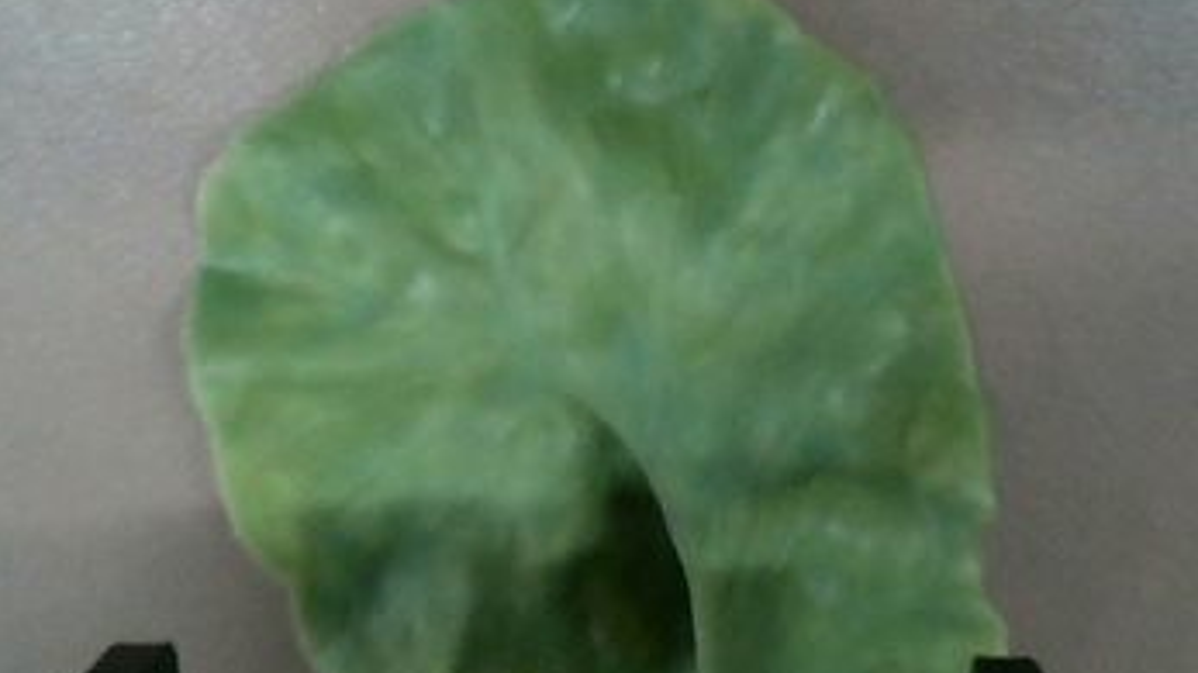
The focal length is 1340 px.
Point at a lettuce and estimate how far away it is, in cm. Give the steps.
Pixel: (585, 446)
Endpoints: (285, 589), (977, 398)
Size in pixels = sqrt((977 - 285)**2 + (589 - 398)**2) = 718 px
Physical size ~ 9.9 cm
Distance from the camera = focal length * physical size / size in pixels = 1340 * 9.9 / 718 = 18.5 cm
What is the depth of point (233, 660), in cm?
18.9
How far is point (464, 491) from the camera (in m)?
0.18
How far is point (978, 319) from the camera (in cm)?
18.9
